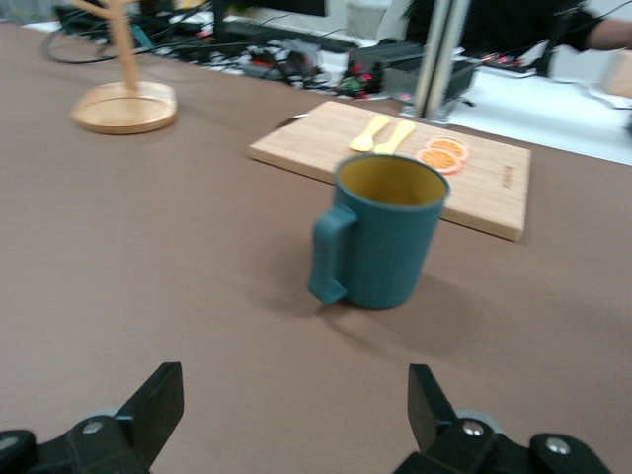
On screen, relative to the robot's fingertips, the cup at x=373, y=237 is higher.
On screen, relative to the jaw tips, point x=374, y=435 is lower.
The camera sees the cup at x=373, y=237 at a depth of 0.255 metres.
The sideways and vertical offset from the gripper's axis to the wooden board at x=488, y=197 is 0.201 metres right and 0.088 metres up.
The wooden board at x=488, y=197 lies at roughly 0.430 metres from the camera.
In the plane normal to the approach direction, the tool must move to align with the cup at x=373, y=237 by 0.046 metres right and 0.056 metres up.
